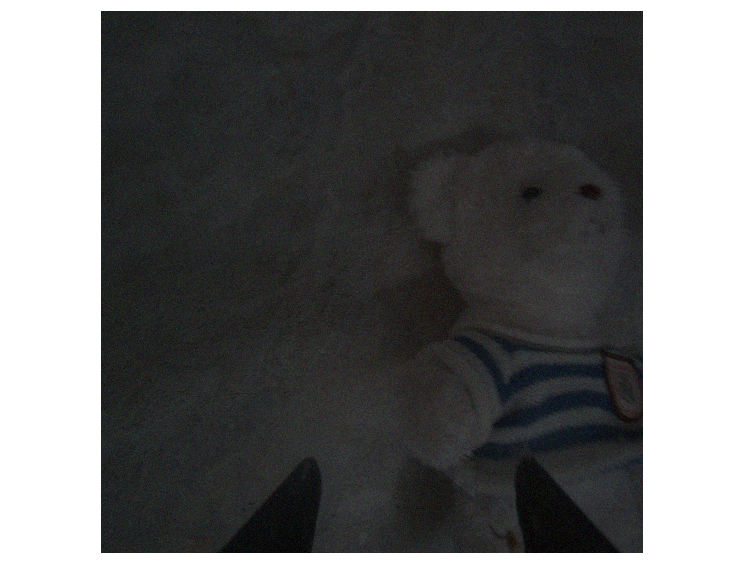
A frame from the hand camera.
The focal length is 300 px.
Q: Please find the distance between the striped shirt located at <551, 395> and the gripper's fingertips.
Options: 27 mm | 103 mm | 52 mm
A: 103 mm
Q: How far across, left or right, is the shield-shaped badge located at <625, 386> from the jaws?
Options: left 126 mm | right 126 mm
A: right 126 mm
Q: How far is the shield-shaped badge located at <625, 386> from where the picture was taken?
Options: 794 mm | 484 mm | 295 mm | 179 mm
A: 179 mm
